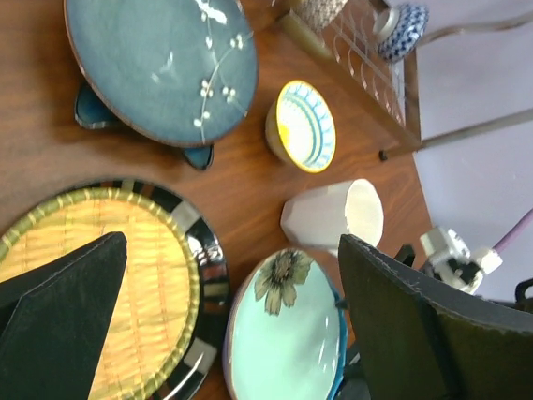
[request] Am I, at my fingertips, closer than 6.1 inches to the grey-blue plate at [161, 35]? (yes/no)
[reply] no
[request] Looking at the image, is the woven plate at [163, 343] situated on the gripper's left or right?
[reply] Left, as far as I can tell.
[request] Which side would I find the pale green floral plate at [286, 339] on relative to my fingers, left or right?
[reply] From what I can see, right.
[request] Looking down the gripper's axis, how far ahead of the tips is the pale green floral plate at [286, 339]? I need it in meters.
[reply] Around 0.059 meters to go.
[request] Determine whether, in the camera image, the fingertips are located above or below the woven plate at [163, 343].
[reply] The fingertips appear above the woven plate at [163, 343] in the camera image.
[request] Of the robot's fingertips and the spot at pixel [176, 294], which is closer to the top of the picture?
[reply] The robot's fingertips are closer to the top edge than the spot at pixel [176, 294].
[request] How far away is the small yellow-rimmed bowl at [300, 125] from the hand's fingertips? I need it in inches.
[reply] Around 15.9 inches to the small yellow-rimmed bowl at [300, 125].
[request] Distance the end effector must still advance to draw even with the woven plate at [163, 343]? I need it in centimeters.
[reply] Approximately 2.5 centimeters.
